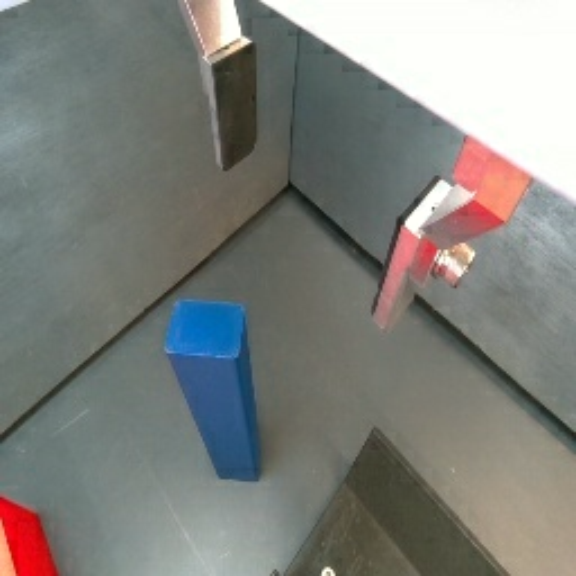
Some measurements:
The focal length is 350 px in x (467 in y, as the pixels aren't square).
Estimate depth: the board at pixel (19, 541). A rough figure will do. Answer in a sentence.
From the lens, the board at pixel (19, 541) is about 9 in away.
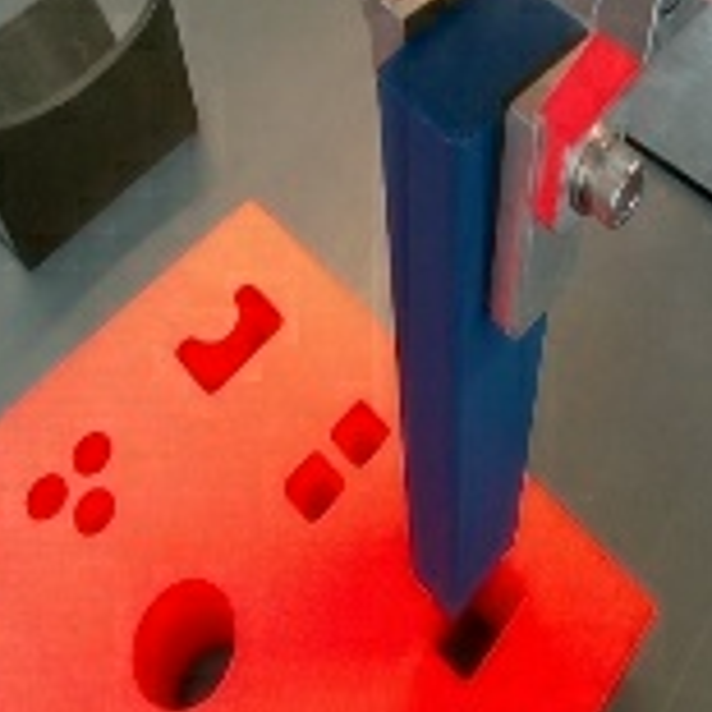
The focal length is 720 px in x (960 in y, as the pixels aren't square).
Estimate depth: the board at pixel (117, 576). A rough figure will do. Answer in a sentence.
From the lens, the board at pixel (117, 576) is about 11 in away.
